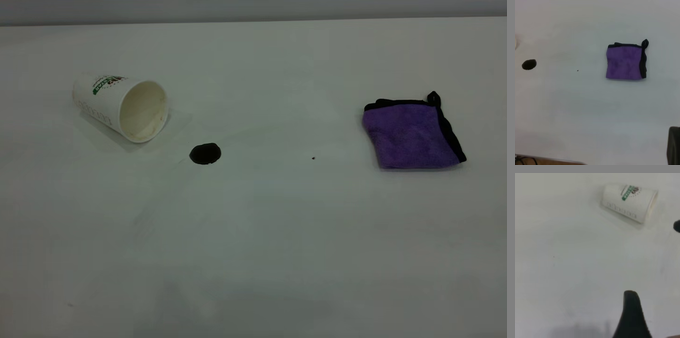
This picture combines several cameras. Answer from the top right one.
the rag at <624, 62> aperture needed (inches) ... 4.4
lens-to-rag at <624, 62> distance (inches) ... 22.9
